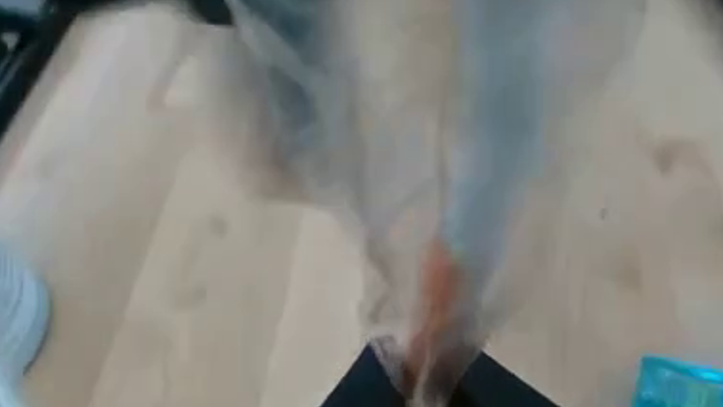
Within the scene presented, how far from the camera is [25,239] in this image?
0.401 meters

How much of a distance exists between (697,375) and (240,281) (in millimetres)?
234

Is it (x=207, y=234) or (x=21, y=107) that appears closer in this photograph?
(x=207, y=234)

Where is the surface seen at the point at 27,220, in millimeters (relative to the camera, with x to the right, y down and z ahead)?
(-223, 12, 413)

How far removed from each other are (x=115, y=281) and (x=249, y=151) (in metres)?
0.119

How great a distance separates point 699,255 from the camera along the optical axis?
1.022 feet

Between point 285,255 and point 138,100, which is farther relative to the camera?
point 138,100

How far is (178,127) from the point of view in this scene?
445mm

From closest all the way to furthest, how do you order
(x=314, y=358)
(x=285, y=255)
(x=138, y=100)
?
(x=314, y=358) → (x=285, y=255) → (x=138, y=100)

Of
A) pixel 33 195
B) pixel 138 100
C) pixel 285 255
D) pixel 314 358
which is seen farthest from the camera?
pixel 138 100

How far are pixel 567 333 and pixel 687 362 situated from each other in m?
0.054

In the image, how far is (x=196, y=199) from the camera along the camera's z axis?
0.397m

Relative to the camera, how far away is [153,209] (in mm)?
399

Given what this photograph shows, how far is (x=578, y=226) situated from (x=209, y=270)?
21.0 centimetres

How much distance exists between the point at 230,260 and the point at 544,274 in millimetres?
177

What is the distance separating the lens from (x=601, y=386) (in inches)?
10.93

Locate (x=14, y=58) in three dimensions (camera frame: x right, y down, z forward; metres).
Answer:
(-0.282, -0.117, 0.512)

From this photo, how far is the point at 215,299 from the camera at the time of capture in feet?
1.137

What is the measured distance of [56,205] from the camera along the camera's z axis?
417 mm

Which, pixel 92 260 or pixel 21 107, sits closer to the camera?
pixel 92 260

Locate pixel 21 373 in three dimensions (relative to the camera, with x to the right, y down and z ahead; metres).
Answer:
(-0.187, 0.094, 0.332)

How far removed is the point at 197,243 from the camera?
375 millimetres

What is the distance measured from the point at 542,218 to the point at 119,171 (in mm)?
280
